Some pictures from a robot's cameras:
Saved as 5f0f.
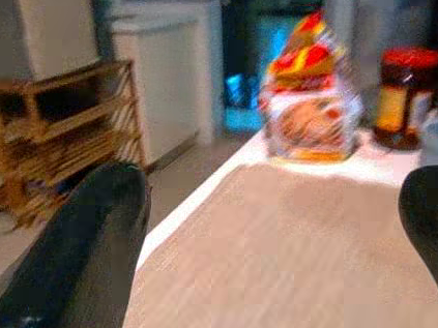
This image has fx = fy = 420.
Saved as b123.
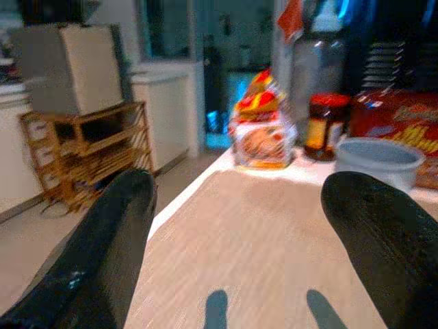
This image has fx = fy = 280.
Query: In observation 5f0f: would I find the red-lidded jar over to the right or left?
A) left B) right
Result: B)
